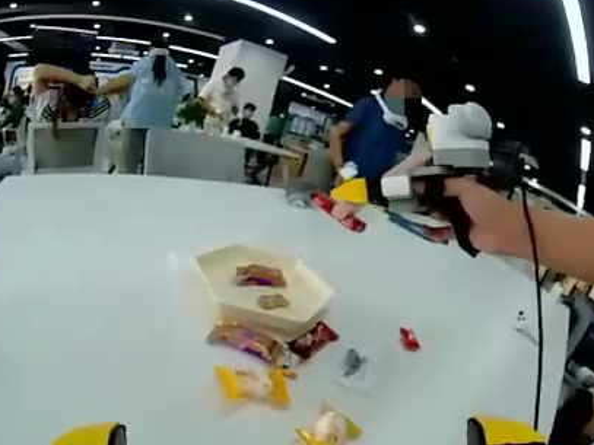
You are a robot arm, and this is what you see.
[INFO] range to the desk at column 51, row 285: 31.7 centimeters
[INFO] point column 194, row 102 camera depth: 297.8 centimeters
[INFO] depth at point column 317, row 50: 507.6 centimeters
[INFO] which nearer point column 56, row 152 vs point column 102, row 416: point column 102, row 416
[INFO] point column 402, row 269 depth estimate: 78.7 centimeters
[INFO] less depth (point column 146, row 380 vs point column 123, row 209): point column 146, row 380
